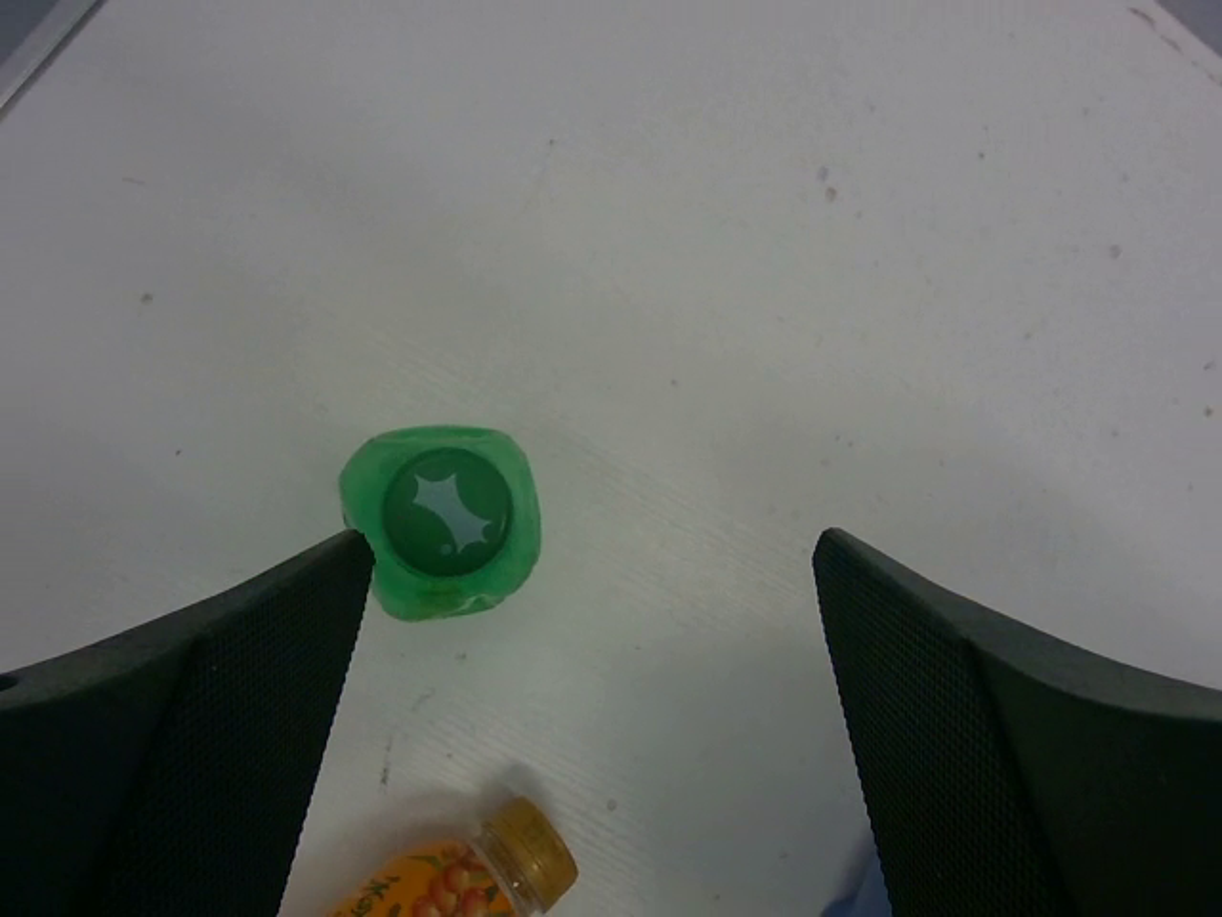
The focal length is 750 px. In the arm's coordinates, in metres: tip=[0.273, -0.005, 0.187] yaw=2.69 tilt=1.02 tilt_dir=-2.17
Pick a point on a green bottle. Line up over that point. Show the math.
Green bottle: at (443, 505)
Where the gripper would land: (499, 585)
Offset right in the picture ≈ -0.027 m
Offset up in the picture ≈ 0.018 m
Picture right, in the arm's axes = (cos(yaw), sin(yaw)) = (cos(2.69), sin(2.69)) = (-0.900, 0.436)
Picture up, in the arm's axes = (-sin(yaw), cos(yaw)) = (-0.436, -0.900)
Move = offset right × picture right + offset up × picture up = -0.027 × (-0.900, 0.436) + 0.018 × (-0.436, -0.900) = (0.016, -0.028) m
New position = tip + move = (0.273, -0.005) + (0.016, -0.028) = (0.289, -0.033) m
Length of the move = √(0.016² + (-0.028)²) = 0.032 m
Already lined up (within 0.02 m)? 0.032 ≥ 0.02, so no
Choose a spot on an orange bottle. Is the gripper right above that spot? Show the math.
Orange bottle: at (510, 870)
Where the gripper would land: (499, 585)
Offset right in the picture ≈ 0.005 m
Offset up in the picture ≈ -0.106 m
Picture right, in the arm's axes = (cos(yaw), sin(yaw)) = (cos(2.69), sin(2.69)) = (-0.900, 0.436)
Picture up, in the arm's axes = (-sin(yaw), cos(yaw)) = (-0.436, -0.900)
Move = offset right × picture right + offset up × picture up = 0.005 × (-0.900, 0.436) + (-0.106) × (-0.436, -0.900) = (0.042, 0.098) m
New position = tip + move = (0.273, -0.005) + (0.042, 0.098) = (0.315, 0.093) m
Length of the move = √(0.042² + 0.098²) = 0.107 m
Lined up (within 0.02 m)? 0.107 ≥ 0.02, so no
